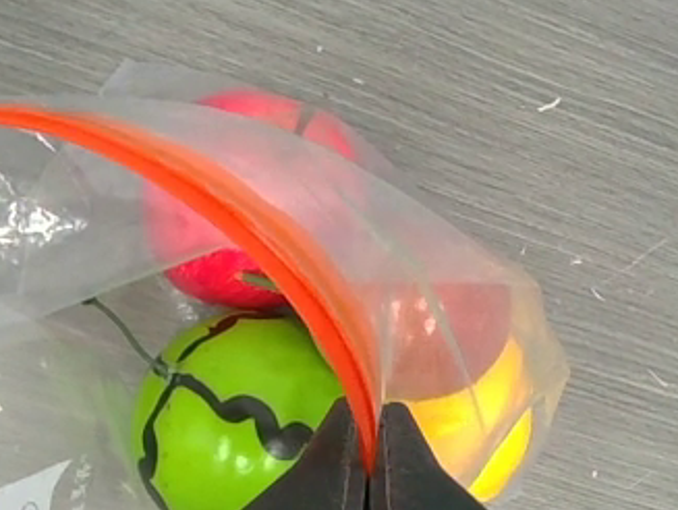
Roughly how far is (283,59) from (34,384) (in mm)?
169

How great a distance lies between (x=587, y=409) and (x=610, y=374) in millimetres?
19

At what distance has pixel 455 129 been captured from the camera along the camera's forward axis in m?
0.365

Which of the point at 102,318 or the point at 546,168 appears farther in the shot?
the point at 546,168

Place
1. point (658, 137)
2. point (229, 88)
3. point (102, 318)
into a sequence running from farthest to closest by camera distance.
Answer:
point (658, 137) > point (229, 88) > point (102, 318)

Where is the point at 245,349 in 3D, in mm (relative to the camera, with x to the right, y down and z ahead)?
(-30, 31, 265)

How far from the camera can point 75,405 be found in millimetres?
328

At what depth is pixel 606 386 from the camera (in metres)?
0.360

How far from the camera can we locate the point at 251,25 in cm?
35.7

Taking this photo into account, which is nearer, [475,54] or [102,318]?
[102,318]

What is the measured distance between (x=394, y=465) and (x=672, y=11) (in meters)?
0.349

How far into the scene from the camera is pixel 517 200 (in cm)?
36.5

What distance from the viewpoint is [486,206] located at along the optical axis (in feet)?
1.189

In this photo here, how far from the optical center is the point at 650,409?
0.361 metres

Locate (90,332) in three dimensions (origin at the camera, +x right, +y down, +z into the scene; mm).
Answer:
(-100, 32, 331)

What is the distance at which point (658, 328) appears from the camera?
0.367 meters

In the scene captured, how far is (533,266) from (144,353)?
0.564 ft
